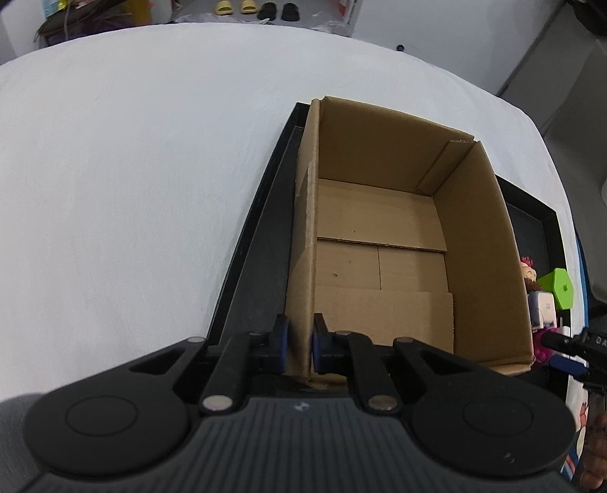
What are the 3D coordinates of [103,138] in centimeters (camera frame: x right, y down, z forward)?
(-26.1, -15.1, 29.6)

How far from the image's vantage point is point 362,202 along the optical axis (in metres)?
0.28

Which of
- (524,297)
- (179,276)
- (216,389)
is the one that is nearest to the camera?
(216,389)

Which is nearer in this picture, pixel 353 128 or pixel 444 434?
pixel 444 434

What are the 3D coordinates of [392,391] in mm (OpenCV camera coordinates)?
(25, 38, 66)

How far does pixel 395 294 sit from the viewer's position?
0.786 ft

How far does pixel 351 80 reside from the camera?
1.304 feet

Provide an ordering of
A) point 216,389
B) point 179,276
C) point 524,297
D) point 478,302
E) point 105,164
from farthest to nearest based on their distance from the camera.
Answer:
1. point 105,164
2. point 179,276
3. point 478,302
4. point 524,297
5. point 216,389

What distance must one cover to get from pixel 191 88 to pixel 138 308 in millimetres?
315

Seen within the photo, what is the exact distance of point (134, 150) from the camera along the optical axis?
293 mm

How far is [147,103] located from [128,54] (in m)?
0.21

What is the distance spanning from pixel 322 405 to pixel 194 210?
0.824 ft

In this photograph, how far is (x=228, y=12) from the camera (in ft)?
4.13

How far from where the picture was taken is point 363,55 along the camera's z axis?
1.448ft

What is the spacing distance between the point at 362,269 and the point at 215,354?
18.2cm

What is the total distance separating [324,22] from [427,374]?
5.047ft

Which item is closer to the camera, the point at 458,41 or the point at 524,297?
the point at 524,297

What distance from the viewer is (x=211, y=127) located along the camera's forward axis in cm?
31.9

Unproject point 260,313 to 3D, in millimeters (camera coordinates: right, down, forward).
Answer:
(-32, 56, 248)

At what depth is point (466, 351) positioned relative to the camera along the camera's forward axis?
21.1cm

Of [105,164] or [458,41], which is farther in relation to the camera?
[458,41]

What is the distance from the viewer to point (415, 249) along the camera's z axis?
0.27m

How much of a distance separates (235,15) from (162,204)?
5.716ft
